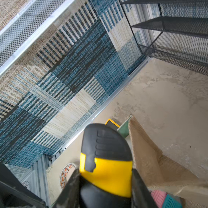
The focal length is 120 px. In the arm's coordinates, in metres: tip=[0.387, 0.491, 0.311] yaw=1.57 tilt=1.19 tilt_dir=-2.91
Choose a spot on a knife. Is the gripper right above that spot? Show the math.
Knife: at (105, 166)
Going straight down, the gripper lands at: (105, 177)
Error right in the image ≈ 0.013 m
Error up in the image ≈ 0.002 m
Image right, in the arm's axes = (cos(yaw), sin(yaw)) = (cos(1.57), sin(1.57)) = (0.001, 1.000)
Image up, in the arm's axes = (-sin(yaw), cos(yaw)) = (-1.000, 0.001)
Move = error right · image right + error up · image up = 0.013 · (0.001, 1.000) + 0.002 · (-1.000, 0.001) = (-0.002, 0.013) m
New position = tip + move = (0.387, 0.491) + (-0.002, 0.013) = (0.385, 0.504) m
Distance to move = √((-0.002)² + 0.013²) = 0.013 m
Lined up (within 0.02 m)? 0.013 < 0.02, so yes
